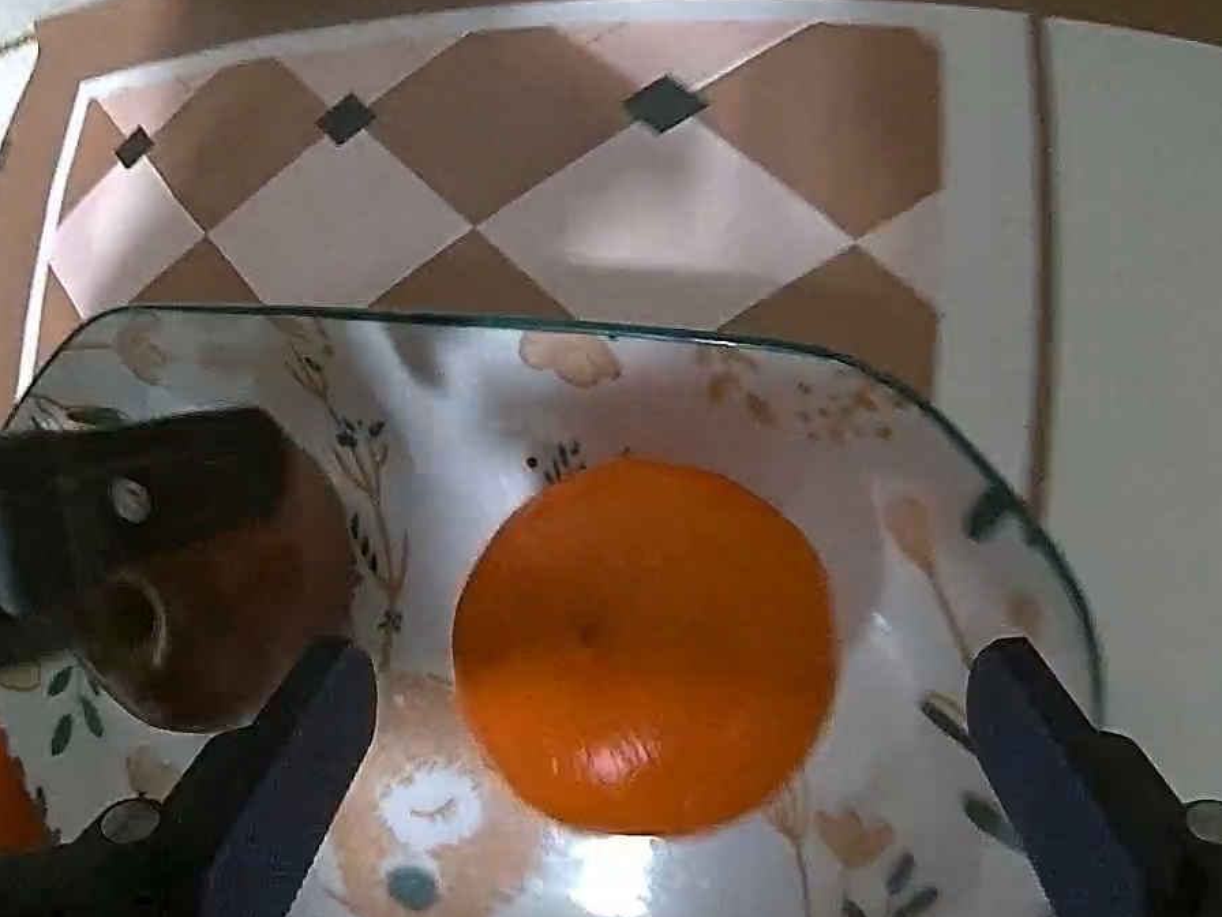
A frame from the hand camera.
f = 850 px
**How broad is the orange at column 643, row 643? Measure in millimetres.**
Around 59 millimetres.

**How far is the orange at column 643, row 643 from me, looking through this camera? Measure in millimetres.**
Around 113 millimetres.

